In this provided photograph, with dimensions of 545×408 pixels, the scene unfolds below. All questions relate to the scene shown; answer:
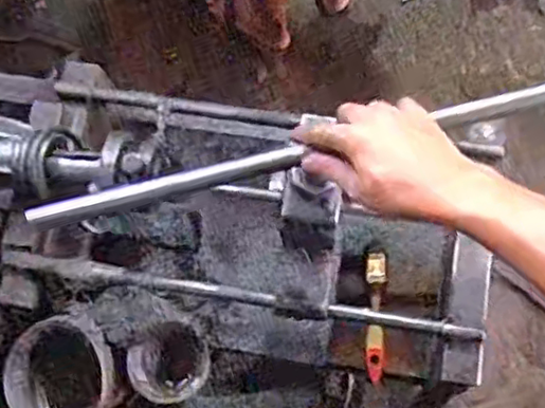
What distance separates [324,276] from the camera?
69.3cm

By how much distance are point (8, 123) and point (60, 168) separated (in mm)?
94

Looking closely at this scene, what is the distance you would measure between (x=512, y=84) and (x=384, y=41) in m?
0.32

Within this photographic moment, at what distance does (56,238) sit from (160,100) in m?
0.21

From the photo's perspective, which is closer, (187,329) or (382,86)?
(187,329)

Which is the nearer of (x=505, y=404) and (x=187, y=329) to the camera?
(x=187, y=329)

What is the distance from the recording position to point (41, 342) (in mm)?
742

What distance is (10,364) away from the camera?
74.5 cm

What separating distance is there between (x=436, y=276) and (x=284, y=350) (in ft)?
0.66

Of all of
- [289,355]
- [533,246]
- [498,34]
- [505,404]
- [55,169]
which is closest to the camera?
[533,246]

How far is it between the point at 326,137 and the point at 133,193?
7.57 inches

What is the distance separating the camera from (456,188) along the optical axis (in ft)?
1.47

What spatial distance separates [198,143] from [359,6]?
0.60 meters

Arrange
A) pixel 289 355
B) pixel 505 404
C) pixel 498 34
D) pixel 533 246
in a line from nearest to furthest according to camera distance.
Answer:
pixel 533 246 → pixel 289 355 → pixel 505 404 → pixel 498 34

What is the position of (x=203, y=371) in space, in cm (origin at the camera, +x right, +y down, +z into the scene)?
(-7.7, 18.9, 75.3)

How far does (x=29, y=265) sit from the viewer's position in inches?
28.87

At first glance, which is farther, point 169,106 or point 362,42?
point 362,42

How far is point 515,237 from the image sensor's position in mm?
412

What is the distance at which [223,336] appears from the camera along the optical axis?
31.04 inches

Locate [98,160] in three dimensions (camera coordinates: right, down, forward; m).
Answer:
(-0.178, -0.045, 0.696)

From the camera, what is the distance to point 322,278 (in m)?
0.69

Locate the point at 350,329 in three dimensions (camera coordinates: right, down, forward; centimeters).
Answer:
(9.4, 15.0, 79.0)

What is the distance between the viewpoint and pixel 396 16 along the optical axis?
160.8cm
